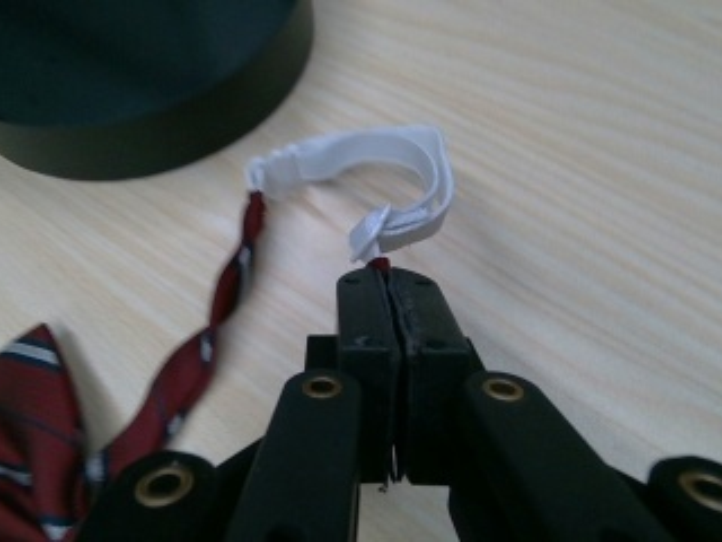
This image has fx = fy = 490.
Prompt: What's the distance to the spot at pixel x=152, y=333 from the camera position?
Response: 14.9 cm or so.

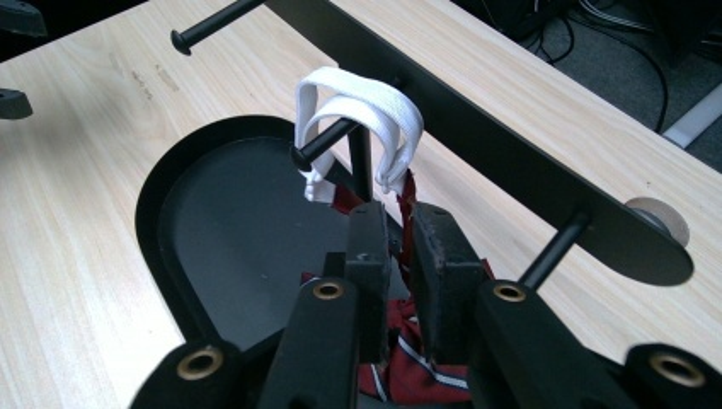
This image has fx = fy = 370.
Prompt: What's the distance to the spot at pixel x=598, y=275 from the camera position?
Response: 26.9 cm or so.

